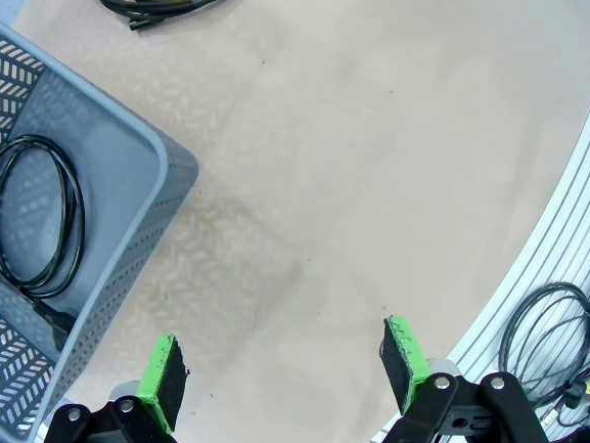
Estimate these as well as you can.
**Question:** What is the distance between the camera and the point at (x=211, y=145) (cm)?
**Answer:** 31 cm

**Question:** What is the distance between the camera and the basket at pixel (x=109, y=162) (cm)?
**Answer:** 31 cm

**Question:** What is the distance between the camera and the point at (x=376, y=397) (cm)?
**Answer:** 35 cm

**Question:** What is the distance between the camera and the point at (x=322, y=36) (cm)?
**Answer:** 30 cm

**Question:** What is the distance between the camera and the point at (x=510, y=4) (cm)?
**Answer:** 30 cm

